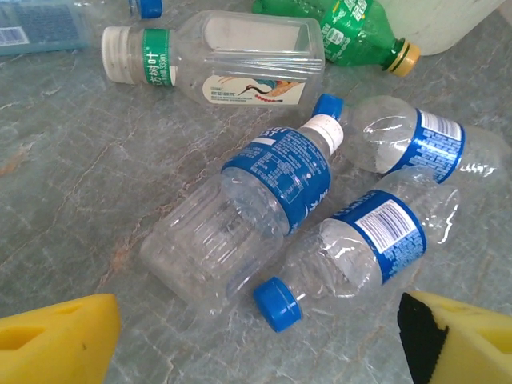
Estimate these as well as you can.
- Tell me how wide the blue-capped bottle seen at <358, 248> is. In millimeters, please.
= 51
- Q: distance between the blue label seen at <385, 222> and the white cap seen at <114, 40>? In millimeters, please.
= 225
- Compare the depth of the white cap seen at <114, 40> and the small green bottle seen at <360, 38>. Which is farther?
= small green bottle
